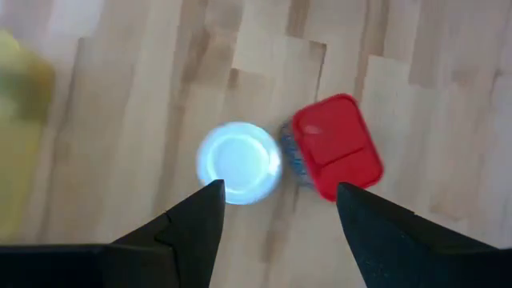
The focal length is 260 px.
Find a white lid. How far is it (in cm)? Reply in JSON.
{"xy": [238, 153], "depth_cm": 14.0}
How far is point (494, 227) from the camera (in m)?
0.257
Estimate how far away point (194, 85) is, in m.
0.247
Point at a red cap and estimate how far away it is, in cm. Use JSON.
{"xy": [331, 134], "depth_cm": 17.0}
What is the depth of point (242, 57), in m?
0.251
